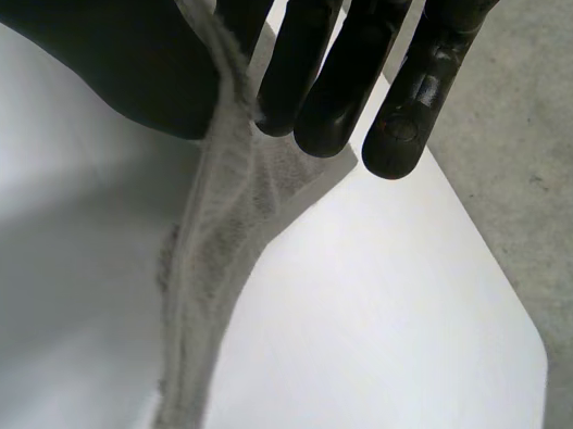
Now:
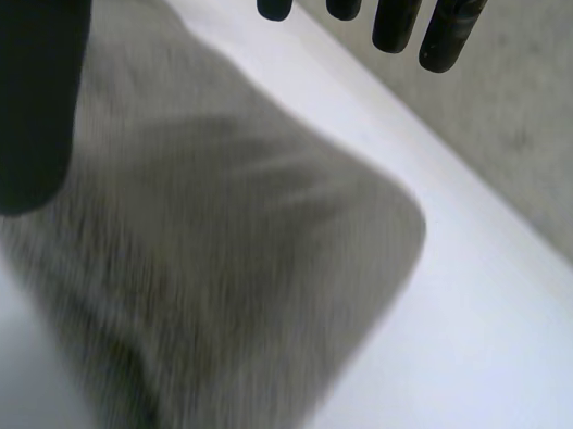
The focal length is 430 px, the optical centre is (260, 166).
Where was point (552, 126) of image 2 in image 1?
[468, 66]
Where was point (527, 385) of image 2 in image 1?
[345, 259]
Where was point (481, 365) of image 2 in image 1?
[311, 241]
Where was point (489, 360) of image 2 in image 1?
[320, 239]
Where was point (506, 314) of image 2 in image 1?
[356, 212]
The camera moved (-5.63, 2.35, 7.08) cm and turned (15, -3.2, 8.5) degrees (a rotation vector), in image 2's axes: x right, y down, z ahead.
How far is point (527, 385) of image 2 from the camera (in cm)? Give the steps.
In image 1: (345, 259)
Lens distortion: small
With the camera's turn undone = (345, 259) rotated by (-15, 3.2, -8.5) degrees = (403, 371)
Disparity in x = 403 - 527 = -124 px
Pixels from centre = 403 - 260 = 143 px
Depth = (focal length * move right - pixels from centre * move ahead) / disparity = (430 * (-5.63) - 143 * 7.08) / (-124) = (-2420.9 - 1012.44) / (-124) = -3433.34 / (-124) = 27.7 cm
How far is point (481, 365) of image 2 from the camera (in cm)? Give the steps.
In image 1: (311, 241)
Lens distortion: small
With the camera's turn undone = (311, 241) rotated by (-15, 3.2, -8.5) degrees = (361, 355)
Disparity in x = 361 - 481 = -120 px
Pixels from centre = 361 - 260 = 101 px
Depth = (focal length * move right - pixels from centre * move ahead) / disparity = (430 * (-5.63) - 101 * 7.08) / (-120) = (-2420.9 - 715.08) / (-120) = -3135.98 / (-120) = 26.1 cm
